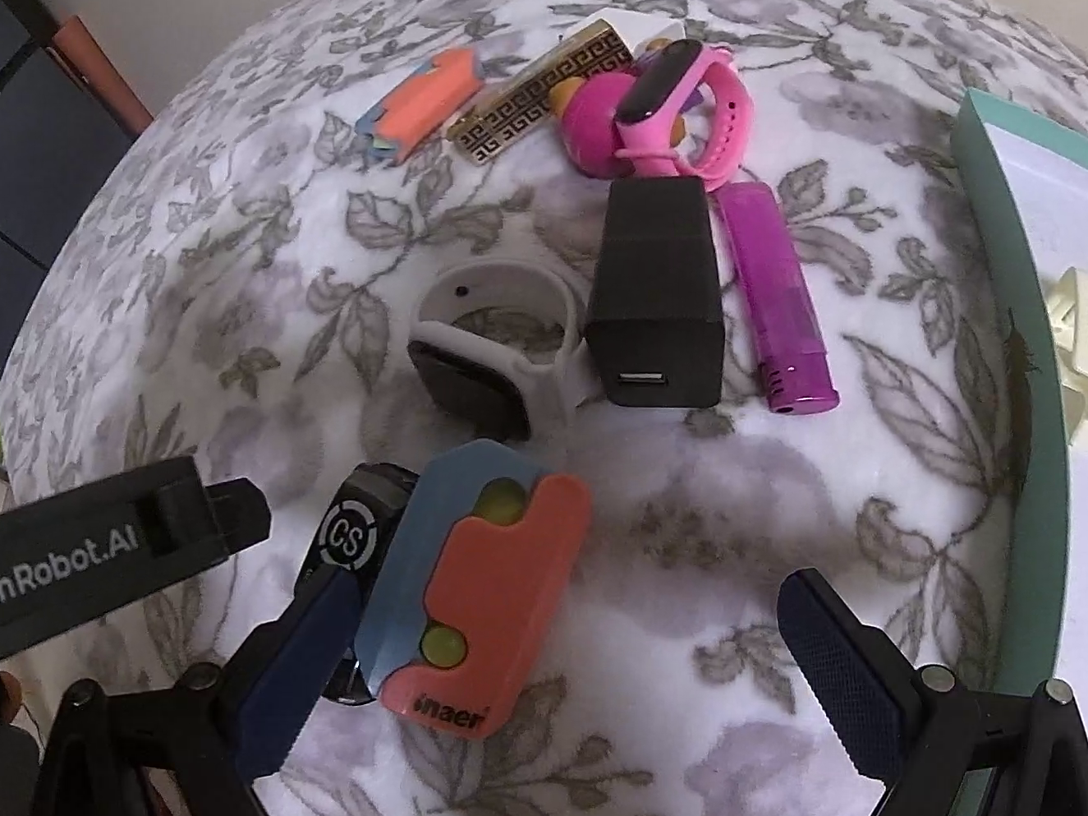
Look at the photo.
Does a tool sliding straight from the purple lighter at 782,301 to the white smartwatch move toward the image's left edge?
yes
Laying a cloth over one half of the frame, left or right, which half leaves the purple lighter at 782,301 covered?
right
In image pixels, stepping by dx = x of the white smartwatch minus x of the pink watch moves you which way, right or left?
left
